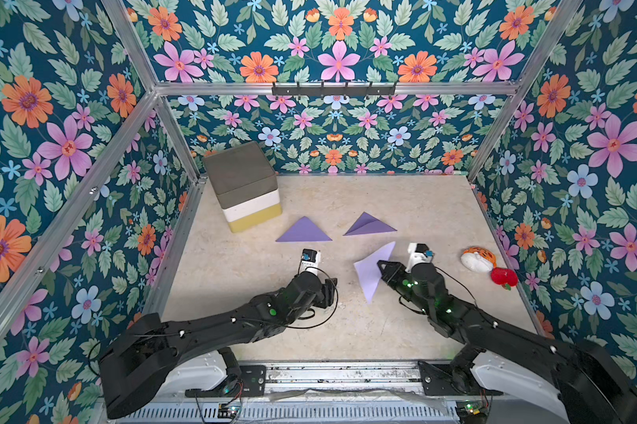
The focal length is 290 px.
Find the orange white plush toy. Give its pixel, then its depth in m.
(476, 259), 0.907 m
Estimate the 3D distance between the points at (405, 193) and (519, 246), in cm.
42.4
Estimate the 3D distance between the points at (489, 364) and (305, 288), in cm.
42.4
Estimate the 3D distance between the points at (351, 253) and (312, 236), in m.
0.150
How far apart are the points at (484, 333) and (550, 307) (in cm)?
48.6
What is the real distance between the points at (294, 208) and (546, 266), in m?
0.839
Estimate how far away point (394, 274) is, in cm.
73.5
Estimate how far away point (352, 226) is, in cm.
106.6
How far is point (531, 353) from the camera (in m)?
0.481
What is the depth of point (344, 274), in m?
0.953
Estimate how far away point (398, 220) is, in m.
1.084
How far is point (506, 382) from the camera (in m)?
0.563
